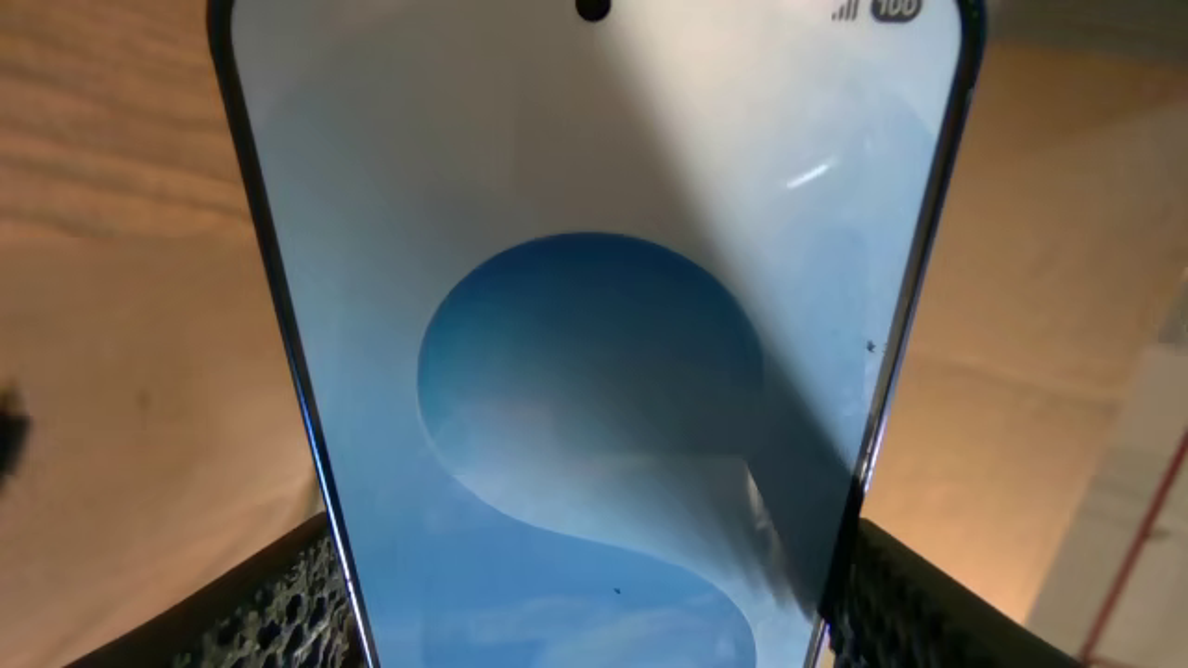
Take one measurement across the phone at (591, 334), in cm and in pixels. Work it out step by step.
True size ≈ 8.5 cm
Endpoints: (283, 334), (906, 334)
Size in pixels = 906 - 283 = 623 px
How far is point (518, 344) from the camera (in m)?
0.08
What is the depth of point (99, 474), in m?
0.27
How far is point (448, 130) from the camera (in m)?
0.07
